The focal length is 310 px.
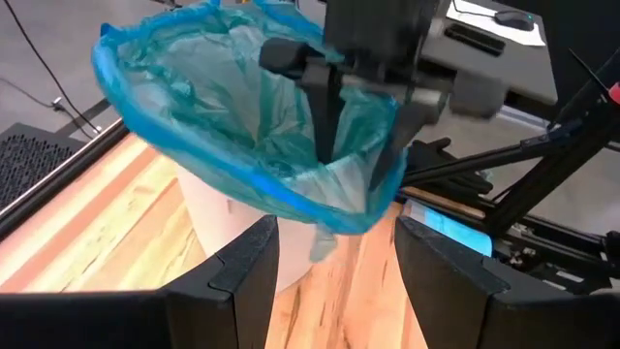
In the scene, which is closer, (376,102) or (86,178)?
(376,102)

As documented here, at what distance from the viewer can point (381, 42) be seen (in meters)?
0.189

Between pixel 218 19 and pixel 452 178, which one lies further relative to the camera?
pixel 452 178

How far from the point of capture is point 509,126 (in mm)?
2328

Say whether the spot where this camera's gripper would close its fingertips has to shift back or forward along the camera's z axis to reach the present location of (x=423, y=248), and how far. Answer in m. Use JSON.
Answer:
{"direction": "back", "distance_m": 0.026}

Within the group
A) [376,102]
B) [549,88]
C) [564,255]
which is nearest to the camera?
[376,102]

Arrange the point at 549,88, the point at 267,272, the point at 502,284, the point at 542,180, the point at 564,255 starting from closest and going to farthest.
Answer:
the point at 502,284, the point at 267,272, the point at 542,180, the point at 564,255, the point at 549,88

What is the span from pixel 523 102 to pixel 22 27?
293.4 cm

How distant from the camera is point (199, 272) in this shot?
2.57 inches

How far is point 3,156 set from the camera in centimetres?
75.8

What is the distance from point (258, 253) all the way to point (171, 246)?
461mm

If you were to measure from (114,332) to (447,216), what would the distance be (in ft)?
2.056

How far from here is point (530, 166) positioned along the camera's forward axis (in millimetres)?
527

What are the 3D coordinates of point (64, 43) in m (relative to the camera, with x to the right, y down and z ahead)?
(-1.658, -0.898, 2.074)

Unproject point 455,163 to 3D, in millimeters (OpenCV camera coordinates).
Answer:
(243, -24, 530)

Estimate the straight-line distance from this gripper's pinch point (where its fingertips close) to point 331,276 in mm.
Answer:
407

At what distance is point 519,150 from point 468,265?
49.0 centimetres

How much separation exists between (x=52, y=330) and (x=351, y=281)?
0.489 m

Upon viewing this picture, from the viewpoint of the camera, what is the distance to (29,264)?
1.409ft

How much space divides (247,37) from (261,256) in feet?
0.896

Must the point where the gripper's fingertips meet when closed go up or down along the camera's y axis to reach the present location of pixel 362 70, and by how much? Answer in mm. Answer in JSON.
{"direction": "up", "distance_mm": 99}

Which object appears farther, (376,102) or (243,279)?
(376,102)

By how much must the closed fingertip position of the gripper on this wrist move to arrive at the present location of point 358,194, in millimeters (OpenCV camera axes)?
(27, -6, 138)

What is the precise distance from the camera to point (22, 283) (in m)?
0.412

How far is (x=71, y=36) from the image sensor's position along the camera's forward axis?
213.9cm

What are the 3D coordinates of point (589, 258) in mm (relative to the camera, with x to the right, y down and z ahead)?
(524, 153, 586)

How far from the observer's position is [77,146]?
32.13 inches
